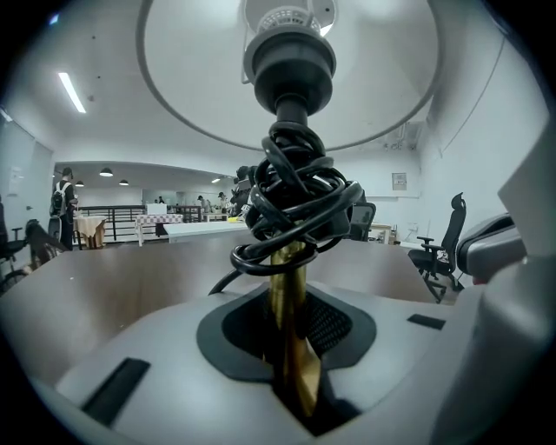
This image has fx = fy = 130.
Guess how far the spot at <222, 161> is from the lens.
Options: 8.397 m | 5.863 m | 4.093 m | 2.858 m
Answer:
4.093 m
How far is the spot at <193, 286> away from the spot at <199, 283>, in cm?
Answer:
1.5 cm
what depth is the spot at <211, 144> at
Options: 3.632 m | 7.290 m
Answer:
3.632 m
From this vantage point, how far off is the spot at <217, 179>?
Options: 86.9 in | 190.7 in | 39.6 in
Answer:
190.7 in
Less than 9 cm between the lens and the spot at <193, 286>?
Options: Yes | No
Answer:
No
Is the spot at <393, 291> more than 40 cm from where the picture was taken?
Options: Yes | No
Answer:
No
